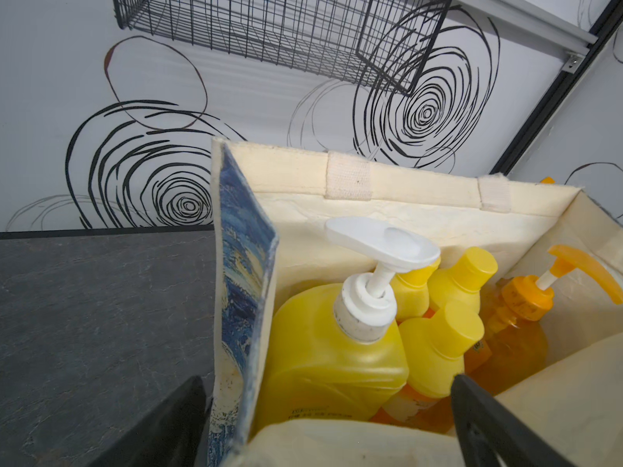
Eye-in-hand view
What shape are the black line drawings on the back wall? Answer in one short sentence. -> They are loose, swirling circles, many of them nested inside each other.
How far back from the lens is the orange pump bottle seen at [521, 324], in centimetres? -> 23.1 cm
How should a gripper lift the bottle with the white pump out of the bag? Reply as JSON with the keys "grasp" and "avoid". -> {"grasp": "hold the neck just below the pump and lift straight up", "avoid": "pressing down on the pump head"}
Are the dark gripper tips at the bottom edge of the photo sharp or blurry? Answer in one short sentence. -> The dark gripper tips are blurry.
